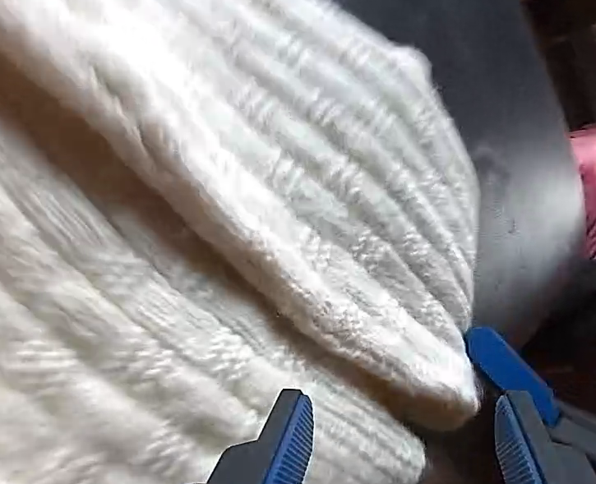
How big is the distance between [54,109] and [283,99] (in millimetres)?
88

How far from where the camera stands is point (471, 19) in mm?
353

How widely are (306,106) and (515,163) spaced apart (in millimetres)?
221

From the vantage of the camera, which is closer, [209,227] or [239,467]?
[239,467]

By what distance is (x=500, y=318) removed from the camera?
0.956 feet

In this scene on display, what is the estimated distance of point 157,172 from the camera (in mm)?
142

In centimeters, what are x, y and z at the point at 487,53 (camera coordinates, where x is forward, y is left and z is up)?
(35.7, -14.1, 15.0)

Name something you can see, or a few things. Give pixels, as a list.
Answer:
- white knitted sweater (69, 154)

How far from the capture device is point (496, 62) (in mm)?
364

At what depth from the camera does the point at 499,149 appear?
1.092 feet

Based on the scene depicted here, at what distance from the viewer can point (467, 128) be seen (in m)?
0.307

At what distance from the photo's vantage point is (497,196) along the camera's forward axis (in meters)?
0.318

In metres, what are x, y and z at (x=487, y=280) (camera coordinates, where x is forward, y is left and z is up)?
(0.287, -0.112, -0.023)

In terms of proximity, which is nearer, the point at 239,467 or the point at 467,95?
the point at 239,467

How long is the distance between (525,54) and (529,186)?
152mm

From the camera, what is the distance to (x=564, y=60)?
2.104 m

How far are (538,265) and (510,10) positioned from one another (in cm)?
25.5
